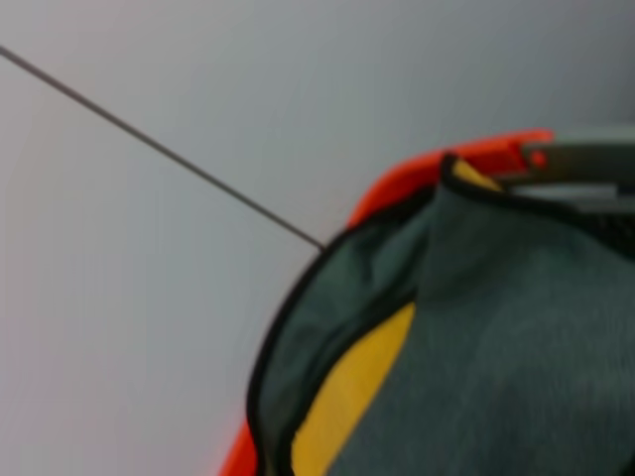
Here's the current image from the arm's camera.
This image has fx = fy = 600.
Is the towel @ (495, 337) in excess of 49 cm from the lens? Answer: Nope.
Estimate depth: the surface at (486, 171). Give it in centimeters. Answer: Around 36.0 cm.
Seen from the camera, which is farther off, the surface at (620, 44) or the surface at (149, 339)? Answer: The surface at (620, 44), by depth.
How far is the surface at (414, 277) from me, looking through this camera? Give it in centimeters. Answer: I'd estimate 37.0 cm.
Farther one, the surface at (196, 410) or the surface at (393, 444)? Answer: The surface at (196, 410) is farther.
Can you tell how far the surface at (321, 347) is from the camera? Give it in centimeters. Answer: 36.5 cm, roughly.
